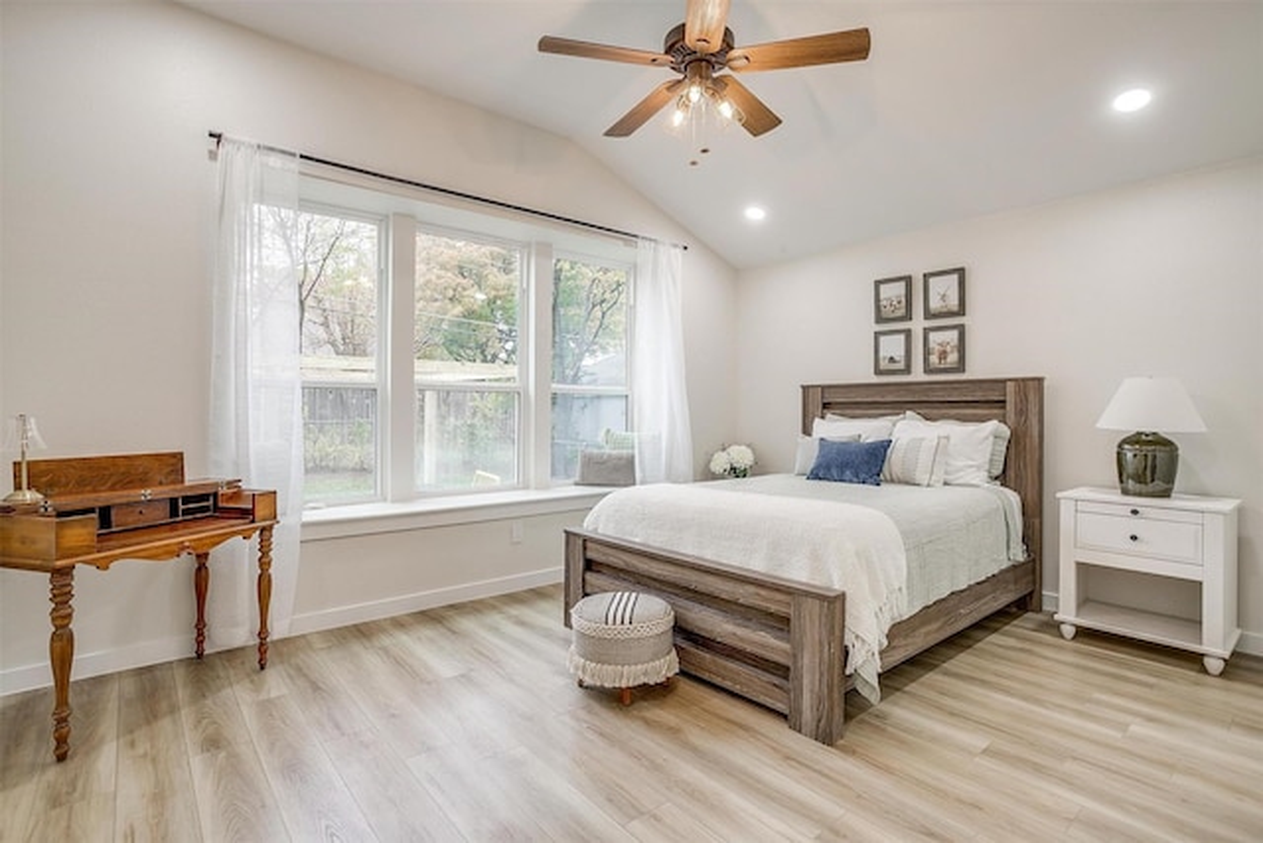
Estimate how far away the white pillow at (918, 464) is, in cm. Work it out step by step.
Opposite edges: (885, 461), (945, 461)
True size ~ 33.4 cm
Size in the image = 945 - 885 = 60 px
Focal length ~ 620 px
Distance = focal length * true size / size in the image = 620 * 33.4 / 60 = 345.1 cm
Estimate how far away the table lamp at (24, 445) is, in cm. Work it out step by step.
Opposite edges: (24, 413), (23, 505)
True size ~ 32.1 cm
Size in the image = sqrt((24 - 23)**2 + (505 - 413)**2) = 92 px
Distance = focal length * true size / size in the image = 620 * 32.1 / 92 = 216.3 cm
